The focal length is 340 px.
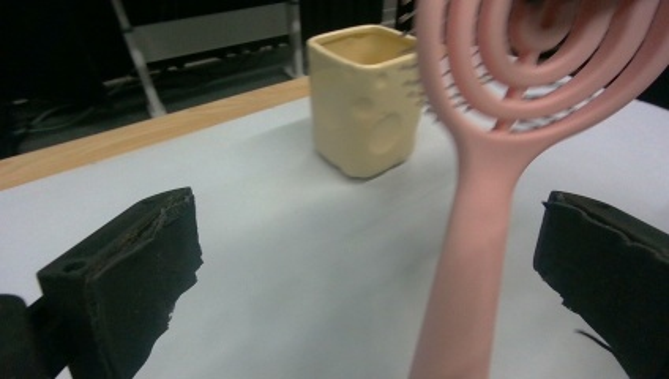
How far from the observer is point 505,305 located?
0.743 feet

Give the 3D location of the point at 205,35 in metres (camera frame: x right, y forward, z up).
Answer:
(-0.589, 1.557, 0.706)

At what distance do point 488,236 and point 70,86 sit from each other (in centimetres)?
179.9

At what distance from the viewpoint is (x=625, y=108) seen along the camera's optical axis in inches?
16.70

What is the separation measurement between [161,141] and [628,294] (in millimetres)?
434

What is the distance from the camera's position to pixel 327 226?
27.8 cm

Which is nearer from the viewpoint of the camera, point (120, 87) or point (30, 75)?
point (30, 75)

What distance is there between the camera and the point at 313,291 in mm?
234

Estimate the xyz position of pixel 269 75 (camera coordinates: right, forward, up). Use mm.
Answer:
(-373, 1943, 653)

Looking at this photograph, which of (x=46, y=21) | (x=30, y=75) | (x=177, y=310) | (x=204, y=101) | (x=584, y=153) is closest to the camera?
(x=177, y=310)

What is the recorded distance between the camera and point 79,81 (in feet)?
4.64

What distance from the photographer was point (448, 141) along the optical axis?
1.211ft

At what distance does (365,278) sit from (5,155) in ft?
5.19

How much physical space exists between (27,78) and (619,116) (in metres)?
1.86

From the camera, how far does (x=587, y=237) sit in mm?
74

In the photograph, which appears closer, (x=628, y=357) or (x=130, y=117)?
(x=628, y=357)

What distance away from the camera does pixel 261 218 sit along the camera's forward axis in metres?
0.28
